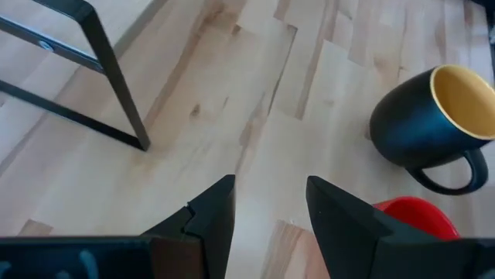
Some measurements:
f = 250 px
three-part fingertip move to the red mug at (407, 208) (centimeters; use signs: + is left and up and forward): [-13.2, -7.7, 9.4]
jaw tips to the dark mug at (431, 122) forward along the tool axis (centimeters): 14.0
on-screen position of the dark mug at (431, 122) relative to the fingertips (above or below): above
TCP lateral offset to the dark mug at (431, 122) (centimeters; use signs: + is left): -16.9
